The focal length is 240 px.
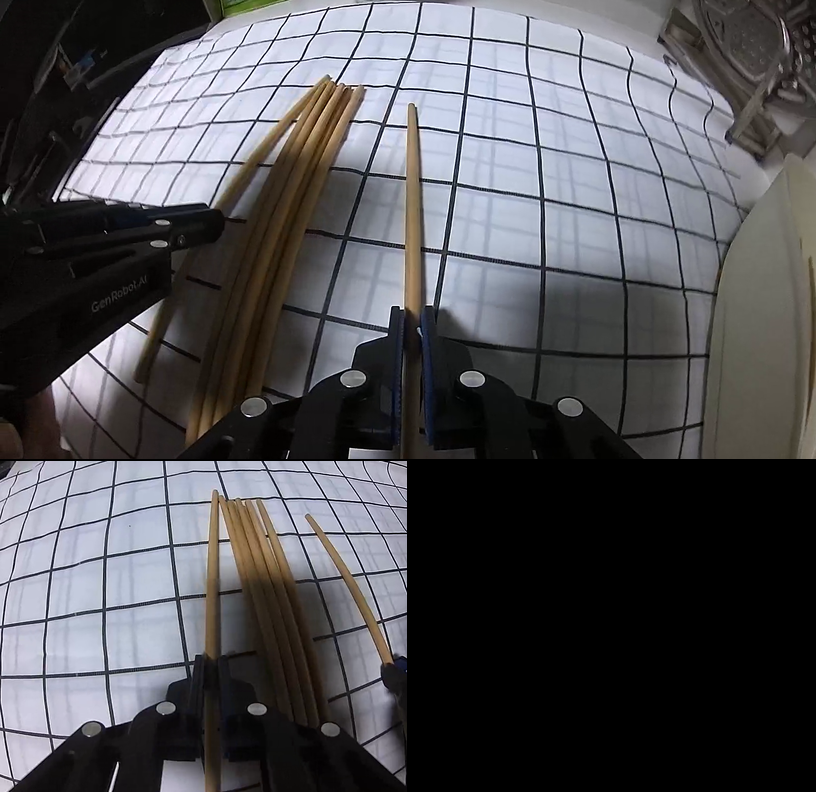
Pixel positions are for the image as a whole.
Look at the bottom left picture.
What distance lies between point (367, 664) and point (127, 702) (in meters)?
0.15

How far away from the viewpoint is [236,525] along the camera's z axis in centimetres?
15.5

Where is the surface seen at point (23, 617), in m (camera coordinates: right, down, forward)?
(-0.131, -0.003, 0.137)

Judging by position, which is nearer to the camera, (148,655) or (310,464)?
(148,655)

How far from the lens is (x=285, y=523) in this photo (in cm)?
15.9

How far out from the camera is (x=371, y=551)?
0.15 meters

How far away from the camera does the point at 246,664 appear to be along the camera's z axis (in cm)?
12.9

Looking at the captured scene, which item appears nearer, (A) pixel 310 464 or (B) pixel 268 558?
(B) pixel 268 558

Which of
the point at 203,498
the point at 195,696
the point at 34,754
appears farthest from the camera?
the point at 203,498

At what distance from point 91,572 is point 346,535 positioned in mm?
197

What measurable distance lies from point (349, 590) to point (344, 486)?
4.85 inches

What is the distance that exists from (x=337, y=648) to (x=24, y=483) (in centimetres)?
33.2

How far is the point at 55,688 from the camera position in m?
0.12

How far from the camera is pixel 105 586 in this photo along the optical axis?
0.14m

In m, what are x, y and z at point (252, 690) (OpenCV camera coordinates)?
(0.020, 0.026, 0.094)

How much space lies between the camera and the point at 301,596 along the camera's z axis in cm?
14.2

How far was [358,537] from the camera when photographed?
158mm
